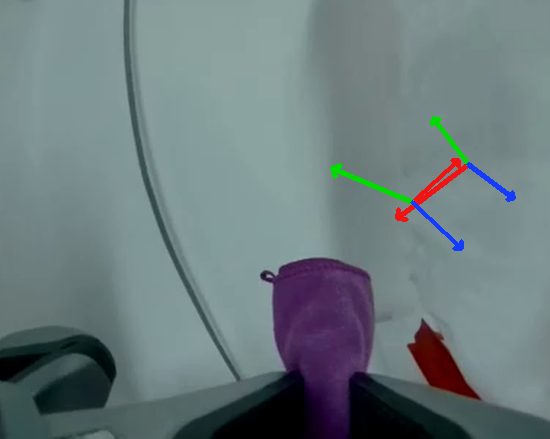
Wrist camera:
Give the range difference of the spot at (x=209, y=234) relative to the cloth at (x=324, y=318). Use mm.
129 mm
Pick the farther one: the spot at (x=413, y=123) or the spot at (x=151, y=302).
the spot at (x=151, y=302)
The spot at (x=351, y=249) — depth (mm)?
204 mm
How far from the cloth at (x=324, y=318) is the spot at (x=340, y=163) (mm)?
144 mm
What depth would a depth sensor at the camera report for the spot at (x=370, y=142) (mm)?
185 mm
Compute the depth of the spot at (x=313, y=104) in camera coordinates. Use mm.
189 mm
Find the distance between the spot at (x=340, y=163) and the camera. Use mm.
194 mm
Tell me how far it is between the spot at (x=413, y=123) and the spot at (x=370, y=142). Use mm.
46 mm
